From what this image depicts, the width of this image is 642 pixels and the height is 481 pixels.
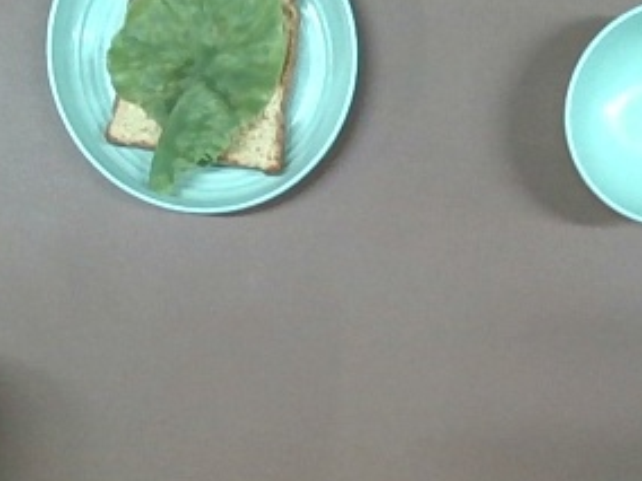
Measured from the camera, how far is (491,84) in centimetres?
59.0

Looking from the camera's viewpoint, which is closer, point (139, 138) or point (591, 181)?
point (591, 181)

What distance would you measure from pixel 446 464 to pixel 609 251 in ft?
0.61

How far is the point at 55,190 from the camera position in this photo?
620mm

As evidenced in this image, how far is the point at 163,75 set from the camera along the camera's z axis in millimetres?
579

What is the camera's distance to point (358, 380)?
1.983 ft

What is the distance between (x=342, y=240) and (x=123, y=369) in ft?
0.59

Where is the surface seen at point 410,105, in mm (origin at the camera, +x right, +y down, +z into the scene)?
(60, -89, 596)

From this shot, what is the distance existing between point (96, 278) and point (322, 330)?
0.16 m

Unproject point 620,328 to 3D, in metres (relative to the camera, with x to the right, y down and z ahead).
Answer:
(0.206, 0.060, 0.587)

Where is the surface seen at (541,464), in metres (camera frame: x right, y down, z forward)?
(0.155, 0.157, 0.594)

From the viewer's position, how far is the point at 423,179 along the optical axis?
1.956 ft

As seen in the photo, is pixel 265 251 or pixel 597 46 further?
pixel 265 251

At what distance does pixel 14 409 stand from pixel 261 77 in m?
0.29

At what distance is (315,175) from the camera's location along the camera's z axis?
0.60 m

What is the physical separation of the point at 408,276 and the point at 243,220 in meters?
0.12

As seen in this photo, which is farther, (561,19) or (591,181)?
(561,19)

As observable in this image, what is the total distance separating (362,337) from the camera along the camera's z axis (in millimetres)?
603

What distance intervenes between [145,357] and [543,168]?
0.994 feet

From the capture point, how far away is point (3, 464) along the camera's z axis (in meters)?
0.63

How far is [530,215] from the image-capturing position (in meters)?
0.59
